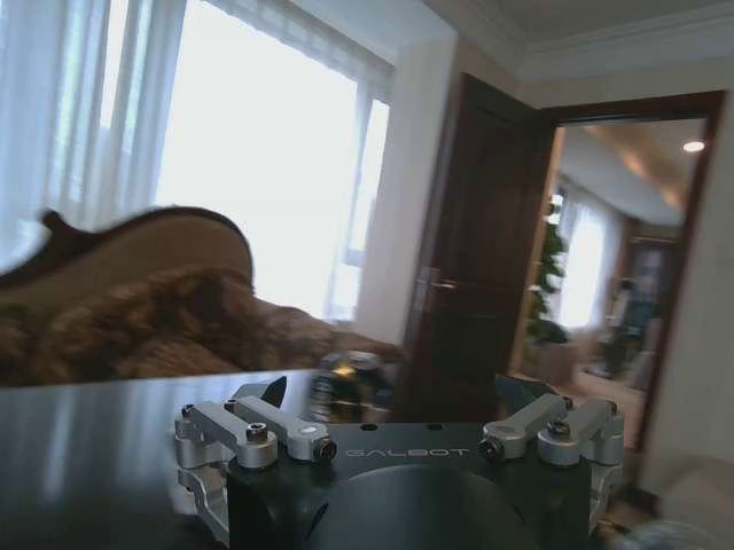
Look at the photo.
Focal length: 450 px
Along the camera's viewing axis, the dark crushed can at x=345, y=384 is 0.52 m out.
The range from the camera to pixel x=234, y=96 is 2.49 m.
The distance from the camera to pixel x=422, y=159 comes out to 2.41 m.
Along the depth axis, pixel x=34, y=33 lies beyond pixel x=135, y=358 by 0.44 m.
